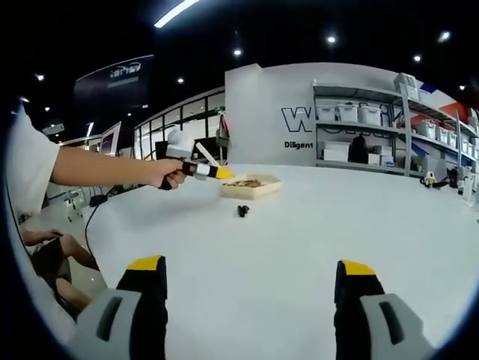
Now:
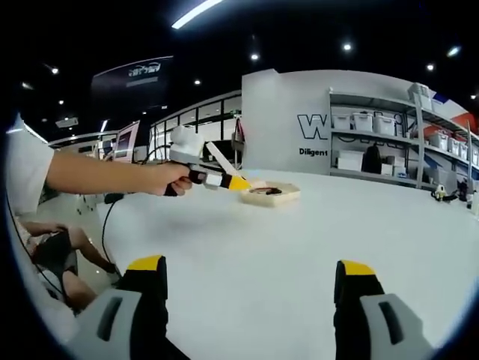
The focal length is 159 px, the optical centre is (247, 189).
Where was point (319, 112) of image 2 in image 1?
[303, 104]
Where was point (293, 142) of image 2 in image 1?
[278, 136]
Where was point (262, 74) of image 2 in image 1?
[245, 70]
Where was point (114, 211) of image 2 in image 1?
[100, 214]
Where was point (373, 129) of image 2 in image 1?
[359, 119]
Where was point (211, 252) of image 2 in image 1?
[186, 247]
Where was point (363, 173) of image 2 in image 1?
[349, 163]
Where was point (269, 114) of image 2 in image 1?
[252, 109]
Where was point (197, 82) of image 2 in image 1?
[180, 80]
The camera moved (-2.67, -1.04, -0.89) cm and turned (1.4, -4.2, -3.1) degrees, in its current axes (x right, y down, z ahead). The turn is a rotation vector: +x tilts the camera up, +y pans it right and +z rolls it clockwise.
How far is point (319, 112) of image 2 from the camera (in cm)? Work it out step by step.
Match in image 1: (303, 104)
Lens distortion: too large to triangulate
Depth ≈ 226.2 cm
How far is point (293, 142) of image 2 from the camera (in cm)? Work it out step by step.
Match in image 1: (278, 136)
Lens distortion: small
Corrected for the turn = (278, 136) rotated by (-1.4, 4.2, 3.1) degrees = (293, 141)
Shift in y = 141 − 142 = -1 px, too small to triangulate
Depth ≈ 259.5 cm
